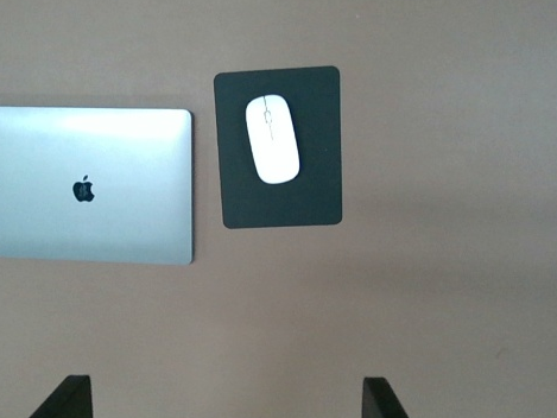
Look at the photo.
Where in the image can you see the closed silver laptop?
(86,185)

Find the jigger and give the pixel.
The camera can't see the jigger from here.

What distance separates the mouse from the camera?
That's 59.5 centimetres.

